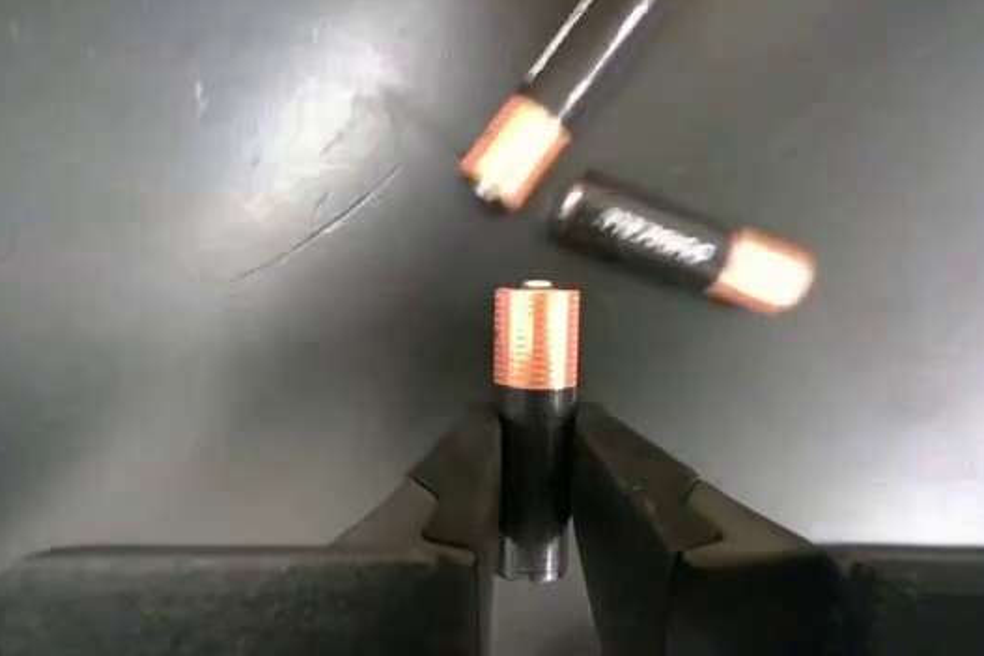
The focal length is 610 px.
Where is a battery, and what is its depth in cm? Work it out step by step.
Position in the image: (538, 359)
Edge pixels: (535, 281), (535, 580)
Apparent span = 580 - 281 = 299 px
Real span ≈ 5.0 cm
Depth = focal length * real span / apparent span = 610 * 5.0 / 299 = 10.2 cm
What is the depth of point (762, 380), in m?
0.142
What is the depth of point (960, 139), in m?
0.138
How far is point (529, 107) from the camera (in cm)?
12.0
